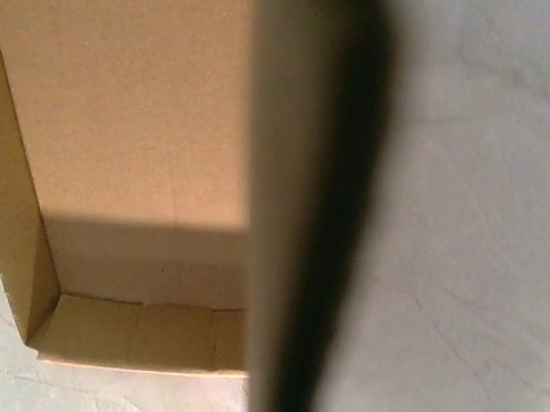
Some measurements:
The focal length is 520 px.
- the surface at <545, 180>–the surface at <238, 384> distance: 20.0 cm
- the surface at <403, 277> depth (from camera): 28.5 cm
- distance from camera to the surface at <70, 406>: 30.6 cm
